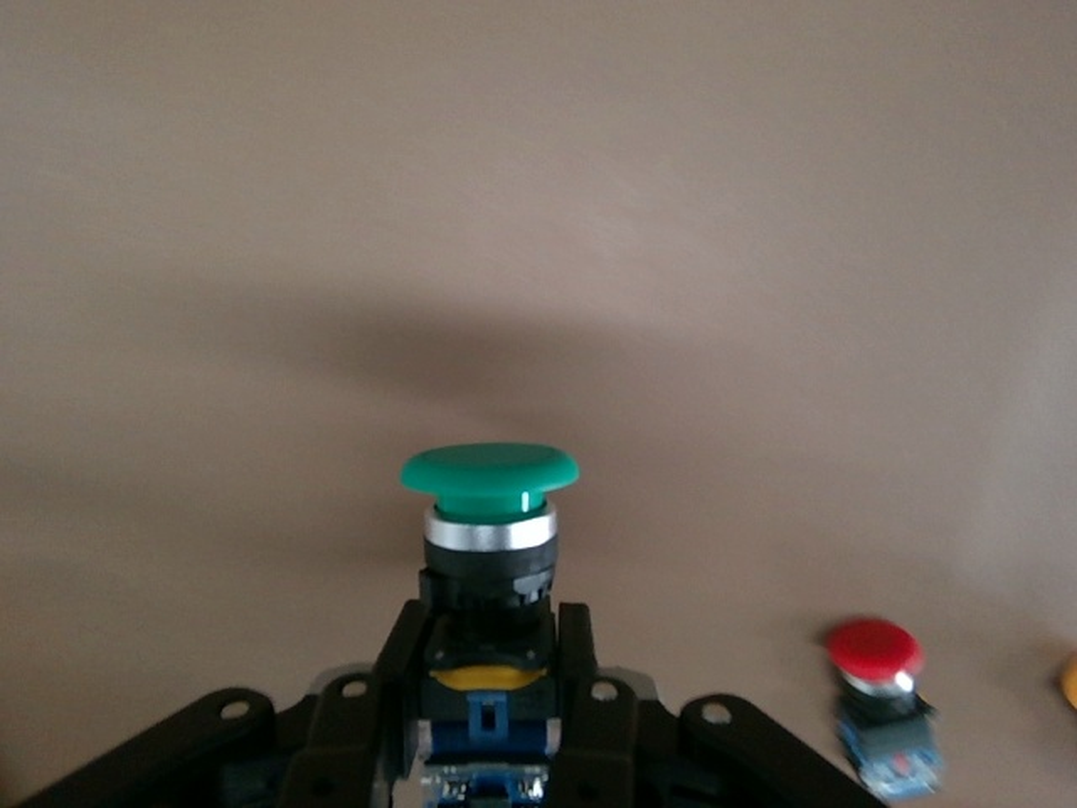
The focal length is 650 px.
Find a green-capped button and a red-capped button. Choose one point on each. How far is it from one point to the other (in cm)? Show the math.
Green-capped button: at (483, 483), depth ~ 13.6 cm
Red-capped button: at (869, 648), depth ~ 29.7 cm
Offset across the image ~ 18.8 cm
Depth offset = 29.7 - 13.6 = 16.1 cm
Total distance = sqrt(offset across the image**2 + depth offset**2) = sqrt(18.8**2 + 16.1**2) = 24.8 cm
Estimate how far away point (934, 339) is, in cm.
29.1
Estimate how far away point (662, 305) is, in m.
0.29
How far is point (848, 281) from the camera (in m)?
0.28
